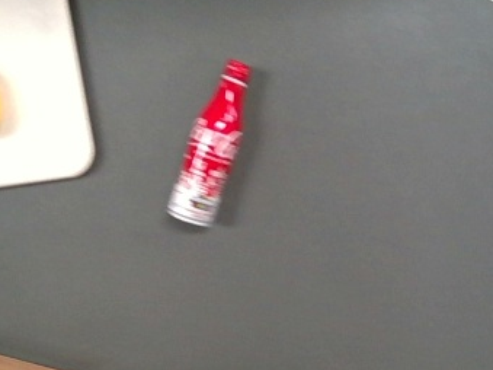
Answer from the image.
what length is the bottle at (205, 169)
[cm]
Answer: around 18.9 cm
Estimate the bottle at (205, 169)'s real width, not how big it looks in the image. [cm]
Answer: That'd be about 5.3 cm.
